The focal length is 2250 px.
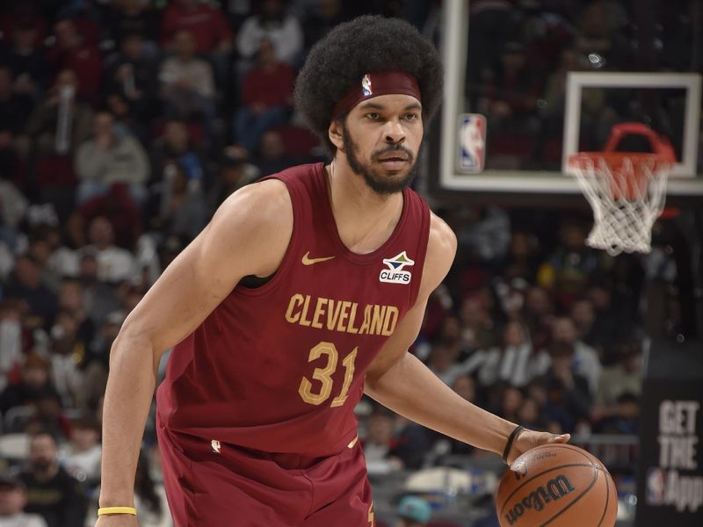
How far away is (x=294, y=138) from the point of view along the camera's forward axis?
21.0 m

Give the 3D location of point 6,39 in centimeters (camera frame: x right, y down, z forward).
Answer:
(-347, -225, 2261)

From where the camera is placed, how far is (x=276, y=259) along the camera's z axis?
5766mm

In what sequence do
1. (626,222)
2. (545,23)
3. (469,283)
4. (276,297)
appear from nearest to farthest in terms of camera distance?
(276,297), (626,222), (545,23), (469,283)

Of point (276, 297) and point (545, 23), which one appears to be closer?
point (276, 297)

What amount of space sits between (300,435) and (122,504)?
878 millimetres

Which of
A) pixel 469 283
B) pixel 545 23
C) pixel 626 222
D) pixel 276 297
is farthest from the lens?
pixel 469 283

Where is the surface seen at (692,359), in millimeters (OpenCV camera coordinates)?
(1906, 539, 12578)

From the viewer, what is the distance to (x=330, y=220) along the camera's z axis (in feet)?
19.6

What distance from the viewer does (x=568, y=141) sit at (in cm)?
1191

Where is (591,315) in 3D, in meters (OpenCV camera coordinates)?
(2.03, 0.44, 18.95)

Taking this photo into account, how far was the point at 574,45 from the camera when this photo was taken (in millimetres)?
12781

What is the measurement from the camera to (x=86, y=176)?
2070cm

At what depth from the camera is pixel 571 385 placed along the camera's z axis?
700 inches

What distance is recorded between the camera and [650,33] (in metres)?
11.9

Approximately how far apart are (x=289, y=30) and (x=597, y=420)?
20.0 feet

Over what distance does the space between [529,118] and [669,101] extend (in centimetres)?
89

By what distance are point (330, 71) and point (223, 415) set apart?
0.97 meters

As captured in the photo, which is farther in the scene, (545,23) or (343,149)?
(545,23)

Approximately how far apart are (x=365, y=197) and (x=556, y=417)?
1144 centimetres

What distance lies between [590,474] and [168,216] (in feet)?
46.0

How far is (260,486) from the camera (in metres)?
5.99

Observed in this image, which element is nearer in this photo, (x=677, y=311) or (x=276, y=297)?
(x=276, y=297)
